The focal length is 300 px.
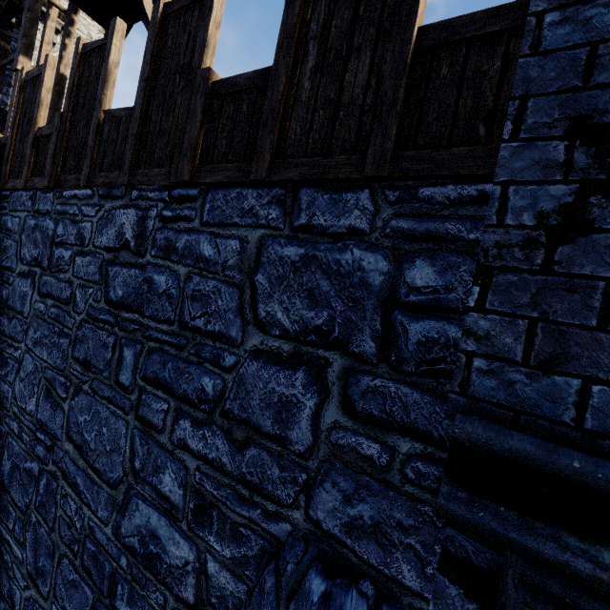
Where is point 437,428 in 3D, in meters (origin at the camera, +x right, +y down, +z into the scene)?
(0.78, 0.73, 1.80)

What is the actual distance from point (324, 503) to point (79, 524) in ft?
10.8

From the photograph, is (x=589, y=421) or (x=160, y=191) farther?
(x=160, y=191)

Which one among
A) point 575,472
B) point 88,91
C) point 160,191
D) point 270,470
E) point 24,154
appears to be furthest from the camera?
point 24,154

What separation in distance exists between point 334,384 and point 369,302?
0.63 m

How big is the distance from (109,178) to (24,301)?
2.71 m

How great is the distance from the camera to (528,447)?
114 centimetres

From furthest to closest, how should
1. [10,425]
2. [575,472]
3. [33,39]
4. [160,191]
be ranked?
[33,39]
[10,425]
[160,191]
[575,472]

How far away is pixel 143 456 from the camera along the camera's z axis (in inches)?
121

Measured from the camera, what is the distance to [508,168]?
1.33 m

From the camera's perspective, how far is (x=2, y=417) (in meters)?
4.81

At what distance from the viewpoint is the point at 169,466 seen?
2.88 metres

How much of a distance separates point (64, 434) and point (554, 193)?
526 centimetres

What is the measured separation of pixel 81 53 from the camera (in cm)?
442

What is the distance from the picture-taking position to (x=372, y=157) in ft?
6.74

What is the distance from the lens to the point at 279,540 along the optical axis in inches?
88.4

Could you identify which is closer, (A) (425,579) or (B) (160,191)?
(A) (425,579)

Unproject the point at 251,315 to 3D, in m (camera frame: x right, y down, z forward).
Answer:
(-0.45, 0.08, 2.56)

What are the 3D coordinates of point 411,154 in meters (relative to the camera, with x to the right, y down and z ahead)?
(0.68, -0.96, 1.96)

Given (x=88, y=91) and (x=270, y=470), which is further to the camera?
(x=88, y=91)

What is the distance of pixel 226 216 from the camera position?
9.19 feet

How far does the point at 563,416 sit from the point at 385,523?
1.29 metres

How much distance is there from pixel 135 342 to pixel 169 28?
3529 mm
